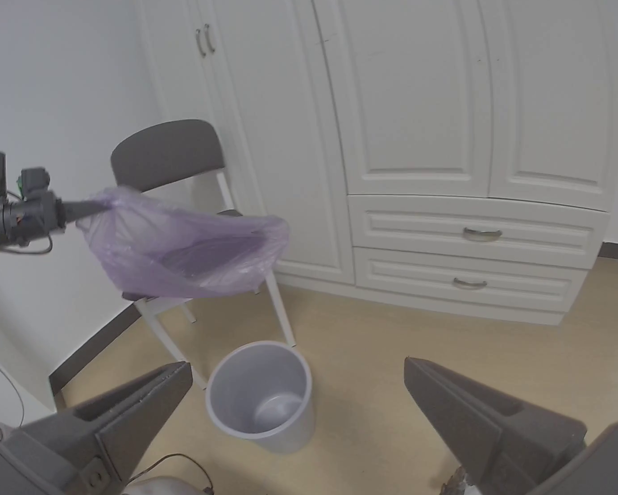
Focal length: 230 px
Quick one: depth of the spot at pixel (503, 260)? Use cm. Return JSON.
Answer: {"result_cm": 57.4}
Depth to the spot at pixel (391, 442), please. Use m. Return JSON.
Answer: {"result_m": 0.456}
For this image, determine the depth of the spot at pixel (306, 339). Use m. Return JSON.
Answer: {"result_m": 0.798}
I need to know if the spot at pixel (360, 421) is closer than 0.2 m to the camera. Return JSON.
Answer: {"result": false}
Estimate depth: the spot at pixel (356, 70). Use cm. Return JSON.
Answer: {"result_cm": 50.0}
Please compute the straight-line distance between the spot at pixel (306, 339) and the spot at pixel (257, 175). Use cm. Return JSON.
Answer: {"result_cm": 62.0}
